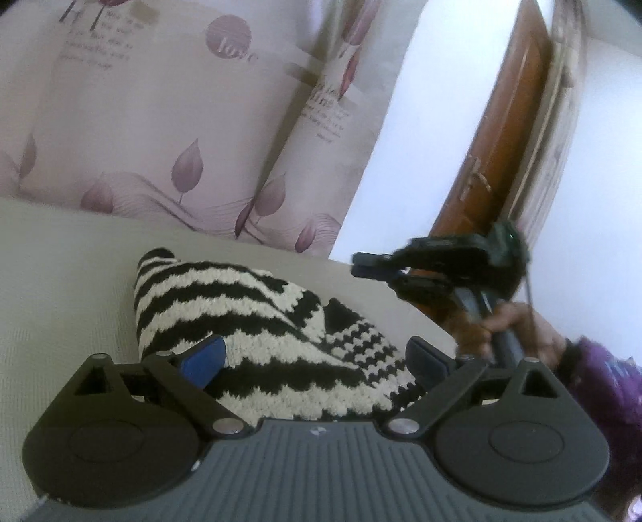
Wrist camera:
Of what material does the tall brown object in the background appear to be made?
It appears to be made of wood.
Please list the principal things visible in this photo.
Striped knit item, curtains, door, hand, gripper devices
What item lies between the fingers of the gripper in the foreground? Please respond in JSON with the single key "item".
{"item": "black-and-white striped knit item"}
Which is nearer in depth, pixel (416, 179) or pixel (504, 272)? Answer in a sentence.
Weighing pixel (416, 179) against pixel (504, 272) for camera distance, the nearer is pixel (504, 272).
How far does the camera sit from the curtain at (161, 120)? Answer in a sentence.
The camera sees the curtain at (161, 120) at a depth of 366 millimeters.
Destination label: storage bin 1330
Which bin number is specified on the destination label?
The destination label specifies bin 1330.
i need the depth for the door at (509, 120)
Answer in a sentence.
Looking through the camera, the door at (509, 120) is about 934 millimeters away.
Which is closer: pixel (471, 324), pixel (256, 125)? Answer in a sentence.
For pixel (471, 324) versus pixel (256, 125), closer to the camera is pixel (471, 324).
